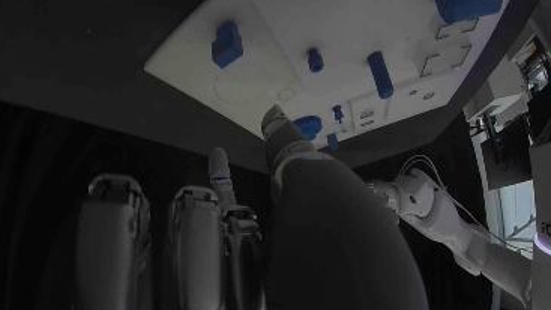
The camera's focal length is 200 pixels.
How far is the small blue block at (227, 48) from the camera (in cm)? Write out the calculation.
Actual span ≈ 2.9 cm
Edge pixels: (227, 21), (227, 65)
Span in the image = 65 - 21 = 44 px
Depth = focal length · actual span / span in the image = 200 · 2.9 / 44 = 13.2 cm
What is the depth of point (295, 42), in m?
0.15
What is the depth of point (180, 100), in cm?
22.9
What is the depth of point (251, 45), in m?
0.17
